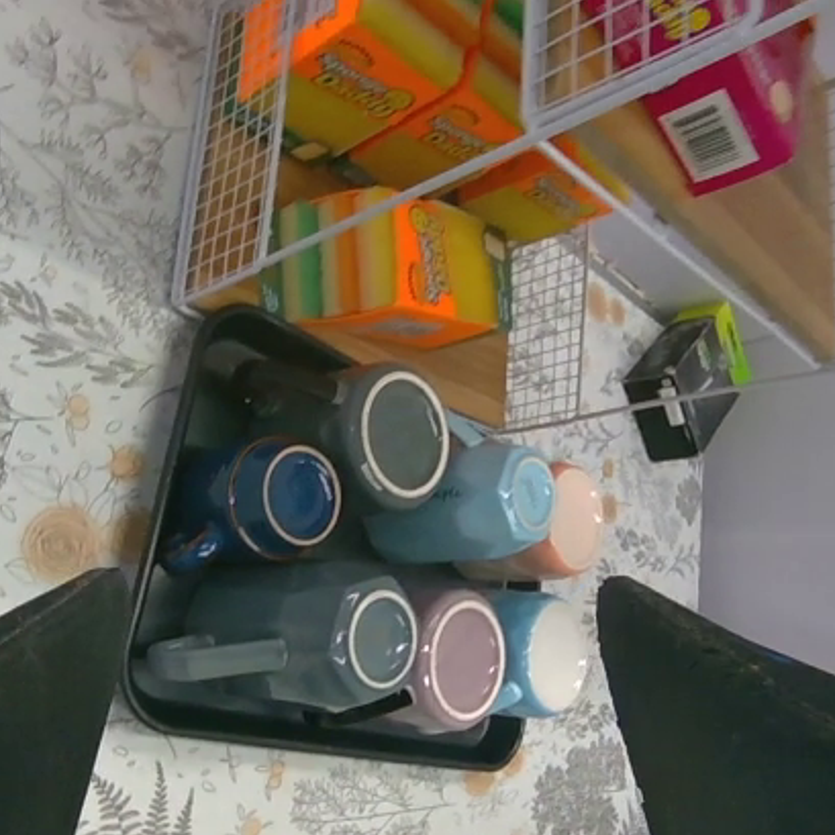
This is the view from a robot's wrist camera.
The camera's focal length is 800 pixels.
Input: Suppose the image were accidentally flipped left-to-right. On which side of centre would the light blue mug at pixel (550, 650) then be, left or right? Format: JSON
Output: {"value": "left"}
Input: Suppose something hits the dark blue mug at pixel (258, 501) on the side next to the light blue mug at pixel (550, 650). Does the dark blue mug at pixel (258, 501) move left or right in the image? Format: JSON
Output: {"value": "left"}
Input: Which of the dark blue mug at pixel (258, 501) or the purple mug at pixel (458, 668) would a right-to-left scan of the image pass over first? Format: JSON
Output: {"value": "the purple mug"}
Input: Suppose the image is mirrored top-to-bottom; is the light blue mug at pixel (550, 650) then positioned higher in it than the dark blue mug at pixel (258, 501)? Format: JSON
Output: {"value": "yes"}
